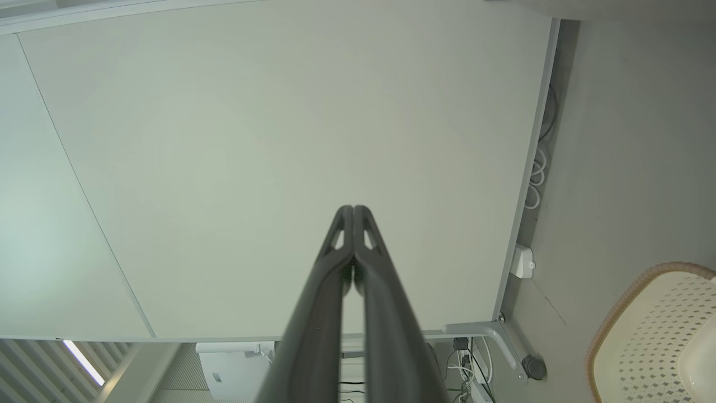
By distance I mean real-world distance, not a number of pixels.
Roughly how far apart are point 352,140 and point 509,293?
78.3 centimetres

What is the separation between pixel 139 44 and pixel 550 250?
1.091 meters

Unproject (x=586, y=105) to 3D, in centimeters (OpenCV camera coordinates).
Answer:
(49.9, -20.2, 57.2)

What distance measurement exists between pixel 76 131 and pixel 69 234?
0.337 m

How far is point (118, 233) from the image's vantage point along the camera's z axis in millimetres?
744

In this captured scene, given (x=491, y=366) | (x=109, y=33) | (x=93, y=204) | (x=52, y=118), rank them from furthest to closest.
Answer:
(x=491, y=366) → (x=93, y=204) → (x=52, y=118) → (x=109, y=33)

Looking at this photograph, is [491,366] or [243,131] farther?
[491,366]

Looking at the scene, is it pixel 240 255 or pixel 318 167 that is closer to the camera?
pixel 318 167

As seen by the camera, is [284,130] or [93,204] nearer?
[284,130]

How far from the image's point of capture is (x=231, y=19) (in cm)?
53.8

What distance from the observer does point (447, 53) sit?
571mm

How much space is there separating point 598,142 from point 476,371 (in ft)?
3.675

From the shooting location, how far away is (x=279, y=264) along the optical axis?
798 millimetres

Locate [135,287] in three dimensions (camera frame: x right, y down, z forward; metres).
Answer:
(-0.689, 0.277, 0.829)

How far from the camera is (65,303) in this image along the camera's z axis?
86.5 cm

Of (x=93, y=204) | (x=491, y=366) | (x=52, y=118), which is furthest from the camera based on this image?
(x=491, y=366)

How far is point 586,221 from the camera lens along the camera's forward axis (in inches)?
23.36

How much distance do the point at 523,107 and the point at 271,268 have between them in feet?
2.569

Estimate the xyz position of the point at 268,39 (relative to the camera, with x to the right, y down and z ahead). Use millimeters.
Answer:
(-179, -327, 555)

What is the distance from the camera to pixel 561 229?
0.673 m

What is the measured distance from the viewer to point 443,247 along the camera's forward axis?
78.3cm

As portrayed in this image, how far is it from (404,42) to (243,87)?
35.8 cm

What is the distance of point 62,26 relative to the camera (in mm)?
526
